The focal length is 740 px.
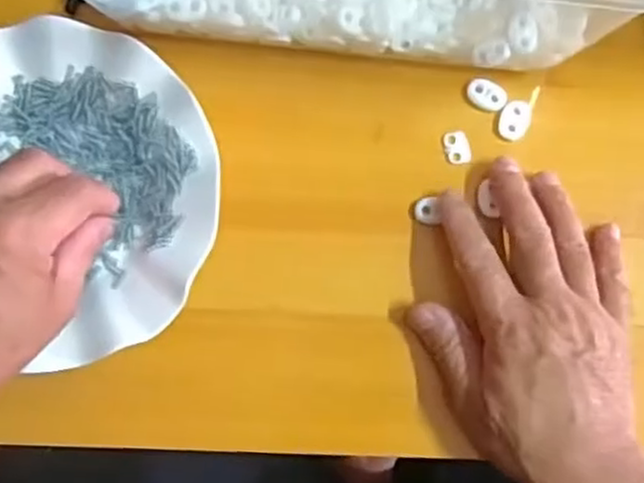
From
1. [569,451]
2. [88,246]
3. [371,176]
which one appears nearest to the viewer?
[569,451]

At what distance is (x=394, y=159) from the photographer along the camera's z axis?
41.5 centimetres

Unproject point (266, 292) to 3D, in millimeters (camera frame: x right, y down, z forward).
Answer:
(-30, 27, 399)

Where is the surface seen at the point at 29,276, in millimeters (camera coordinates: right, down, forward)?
(-127, 15, 325)

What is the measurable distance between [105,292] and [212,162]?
0.295 feet

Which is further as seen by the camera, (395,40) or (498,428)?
(395,40)

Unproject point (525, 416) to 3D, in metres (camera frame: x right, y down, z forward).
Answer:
(0.097, 0.083, 0.347)

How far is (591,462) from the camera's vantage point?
336 millimetres

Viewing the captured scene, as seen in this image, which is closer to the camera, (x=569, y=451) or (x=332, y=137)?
(x=569, y=451)

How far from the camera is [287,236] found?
40.4 cm

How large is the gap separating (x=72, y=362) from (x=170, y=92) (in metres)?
0.151

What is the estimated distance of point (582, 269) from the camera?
372 mm

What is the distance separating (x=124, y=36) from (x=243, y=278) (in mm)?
145

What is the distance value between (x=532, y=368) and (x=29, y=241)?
9.38 inches

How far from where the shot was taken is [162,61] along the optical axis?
40.1 centimetres

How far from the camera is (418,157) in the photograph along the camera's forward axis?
415 mm

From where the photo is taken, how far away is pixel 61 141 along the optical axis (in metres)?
0.412

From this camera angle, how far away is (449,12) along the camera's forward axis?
39.5cm

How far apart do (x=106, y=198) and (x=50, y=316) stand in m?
0.064

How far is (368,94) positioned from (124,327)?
185 mm

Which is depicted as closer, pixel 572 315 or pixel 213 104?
pixel 572 315

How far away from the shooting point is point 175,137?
0.401 meters

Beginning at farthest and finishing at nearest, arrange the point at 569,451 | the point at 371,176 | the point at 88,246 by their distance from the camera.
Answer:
the point at 371,176, the point at 88,246, the point at 569,451
